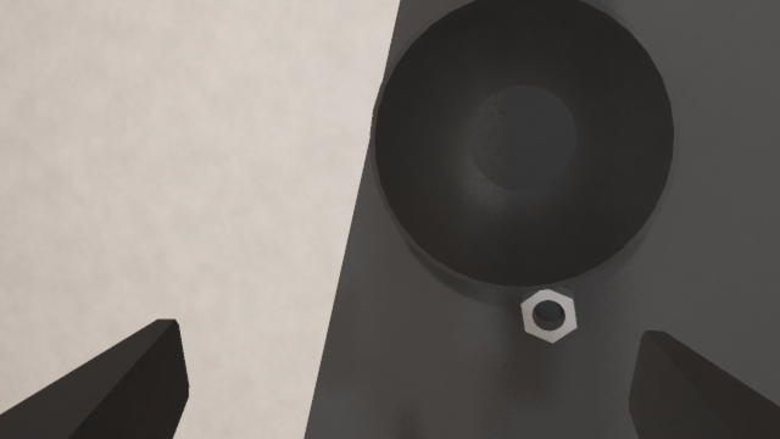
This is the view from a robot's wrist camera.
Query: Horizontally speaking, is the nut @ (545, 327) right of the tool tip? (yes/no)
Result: yes
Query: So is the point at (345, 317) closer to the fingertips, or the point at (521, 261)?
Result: point at (521, 261)
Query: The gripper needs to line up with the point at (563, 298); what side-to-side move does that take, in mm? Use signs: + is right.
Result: 97
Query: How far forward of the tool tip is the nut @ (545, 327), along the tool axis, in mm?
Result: 241
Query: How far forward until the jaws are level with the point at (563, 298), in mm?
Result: 238
